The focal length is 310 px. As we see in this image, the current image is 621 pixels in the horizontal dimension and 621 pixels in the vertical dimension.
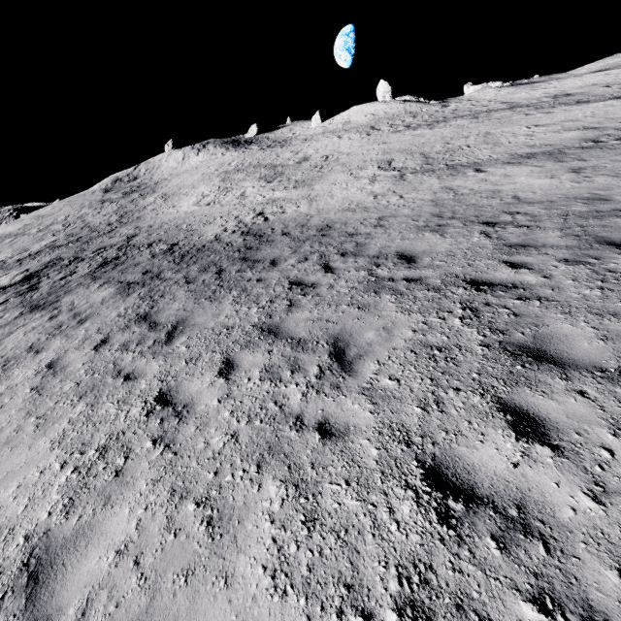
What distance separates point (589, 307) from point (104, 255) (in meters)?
20.9

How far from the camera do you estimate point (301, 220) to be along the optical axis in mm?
15164

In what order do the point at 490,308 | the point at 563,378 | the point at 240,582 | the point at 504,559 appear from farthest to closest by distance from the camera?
the point at 490,308
the point at 563,378
the point at 240,582
the point at 504,559

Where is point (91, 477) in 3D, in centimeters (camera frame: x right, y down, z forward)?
(-271, 207, 384)

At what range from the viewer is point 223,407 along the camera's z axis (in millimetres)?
4391

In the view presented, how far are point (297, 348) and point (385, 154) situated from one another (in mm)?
24442

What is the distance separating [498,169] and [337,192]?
860 centimetres

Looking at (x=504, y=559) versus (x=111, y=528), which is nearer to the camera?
(x=504, y=559)

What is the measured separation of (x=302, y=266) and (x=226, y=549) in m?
7.14

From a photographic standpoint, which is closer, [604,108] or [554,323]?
[554,323]

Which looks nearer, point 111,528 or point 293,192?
point 111,528

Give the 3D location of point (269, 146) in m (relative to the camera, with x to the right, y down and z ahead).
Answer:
(-7.08, -28.22, 53.28)

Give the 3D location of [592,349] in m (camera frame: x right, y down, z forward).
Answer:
(3.37, 0.47, 3.72)

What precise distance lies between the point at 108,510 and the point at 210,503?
1.21 metres

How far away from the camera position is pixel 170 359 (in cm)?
591

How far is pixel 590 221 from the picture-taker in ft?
24.0

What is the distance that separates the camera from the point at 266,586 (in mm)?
2426

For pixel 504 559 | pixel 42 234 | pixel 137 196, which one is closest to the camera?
pixel 504 559

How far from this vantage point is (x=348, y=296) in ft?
21.5

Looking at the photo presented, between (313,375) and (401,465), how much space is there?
1805 mm

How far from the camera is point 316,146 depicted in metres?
39.3

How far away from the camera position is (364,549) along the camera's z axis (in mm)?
2479

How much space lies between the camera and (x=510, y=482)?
2.64 meters
